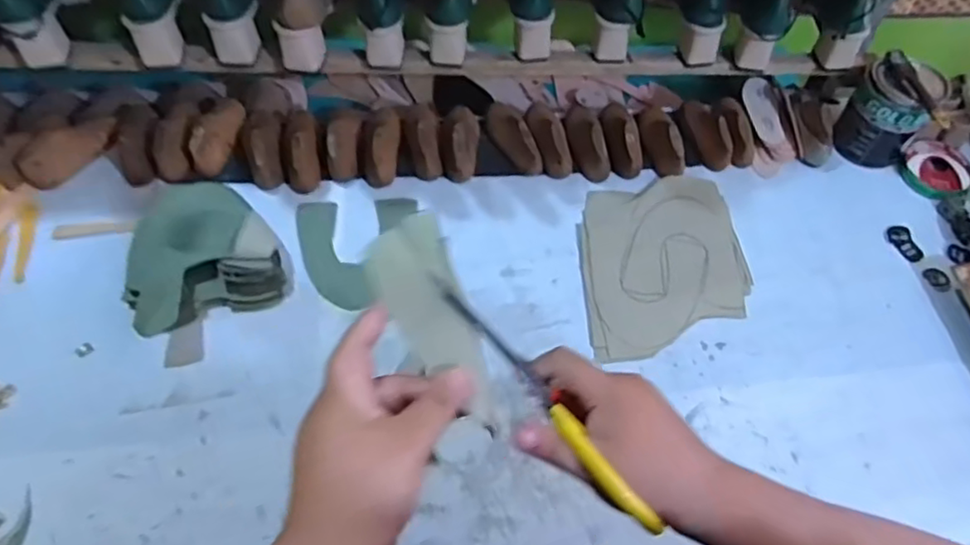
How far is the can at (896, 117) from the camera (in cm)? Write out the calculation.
Endpoints: (915, 63), (856, 165)
Physical span: about 17.2 cm
Span in the image = sqrt((915 - 856)^2 + (165 - 63)^2) = 118 px
Focal length: about 640 px
Distance = focal length * physical span / span in the image = 640 * 17.2 / 118 = 93.3 cm
